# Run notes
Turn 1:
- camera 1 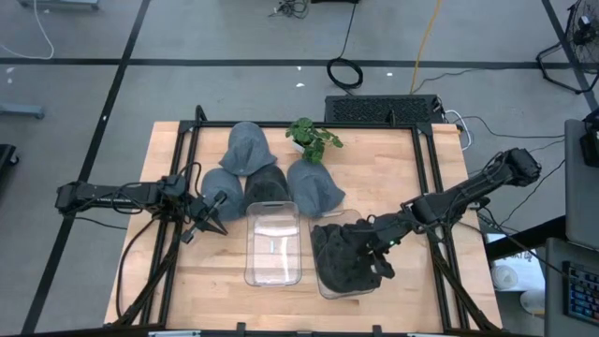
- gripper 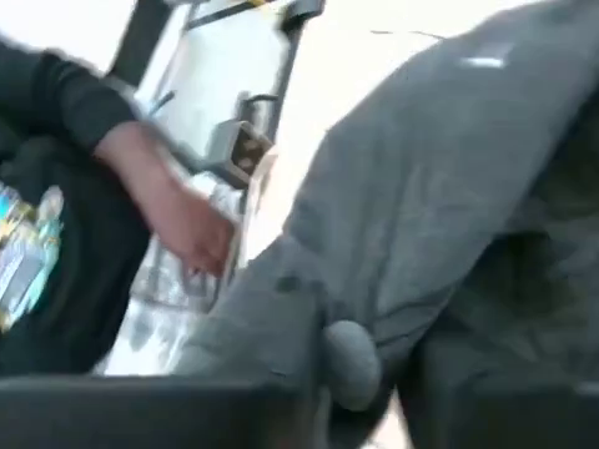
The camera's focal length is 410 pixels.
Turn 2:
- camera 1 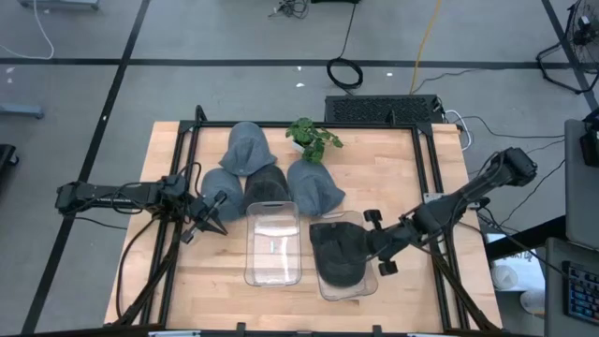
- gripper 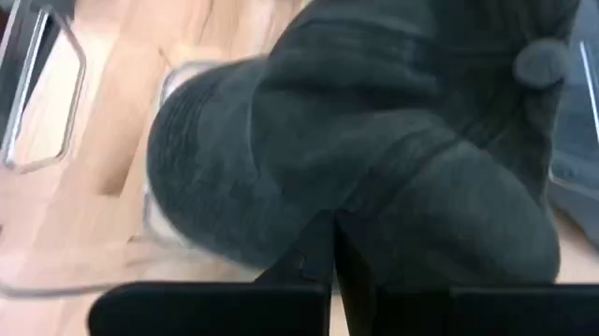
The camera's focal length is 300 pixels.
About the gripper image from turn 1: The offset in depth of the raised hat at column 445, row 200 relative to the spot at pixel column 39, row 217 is -45.7cm.
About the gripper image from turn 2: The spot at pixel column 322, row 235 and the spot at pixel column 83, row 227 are 19.8cm apart.
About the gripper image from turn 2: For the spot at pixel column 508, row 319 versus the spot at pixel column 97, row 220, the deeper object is the spot at pixel column 97, row 220.
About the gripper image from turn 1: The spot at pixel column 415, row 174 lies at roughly 8.7cm from the camera.
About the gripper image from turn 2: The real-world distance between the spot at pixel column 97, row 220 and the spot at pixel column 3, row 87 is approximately 12.5cm.
